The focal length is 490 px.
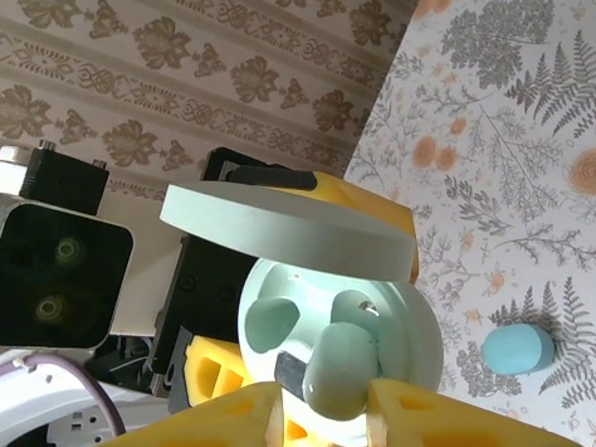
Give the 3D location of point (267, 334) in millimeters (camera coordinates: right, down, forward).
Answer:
(-8, 29, 131)

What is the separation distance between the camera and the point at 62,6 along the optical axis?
58.4cm

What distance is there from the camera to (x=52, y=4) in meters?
0.580

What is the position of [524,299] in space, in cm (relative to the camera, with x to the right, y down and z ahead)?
(20.7, 6.9, 43.9)

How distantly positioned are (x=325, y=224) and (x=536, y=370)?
0.400 metres

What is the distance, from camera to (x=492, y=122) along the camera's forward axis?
1.678ft

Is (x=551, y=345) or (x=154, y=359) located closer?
(x=154, y=359)

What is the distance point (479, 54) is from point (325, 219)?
54.5 cm

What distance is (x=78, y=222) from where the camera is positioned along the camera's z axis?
0.152 m

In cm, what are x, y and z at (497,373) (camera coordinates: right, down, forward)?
(17.4, 13.1, 42.2)

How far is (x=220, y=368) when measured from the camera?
0.151m

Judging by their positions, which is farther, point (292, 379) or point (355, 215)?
point (292, 379)

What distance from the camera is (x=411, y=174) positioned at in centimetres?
60.8

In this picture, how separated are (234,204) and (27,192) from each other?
100 mm

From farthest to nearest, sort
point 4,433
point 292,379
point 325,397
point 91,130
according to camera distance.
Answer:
point 91,130, point 4,433, point 292,379, point 325,397

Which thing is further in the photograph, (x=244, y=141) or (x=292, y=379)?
(x=244, y=141)

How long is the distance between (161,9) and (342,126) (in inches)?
12.50

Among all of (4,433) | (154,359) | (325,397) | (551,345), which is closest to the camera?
(325,397)

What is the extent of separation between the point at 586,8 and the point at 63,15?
1.876ft

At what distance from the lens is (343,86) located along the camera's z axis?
76.1 centimetres

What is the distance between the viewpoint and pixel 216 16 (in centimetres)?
65.1

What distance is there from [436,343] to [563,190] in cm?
39.0

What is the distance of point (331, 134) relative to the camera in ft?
2.587
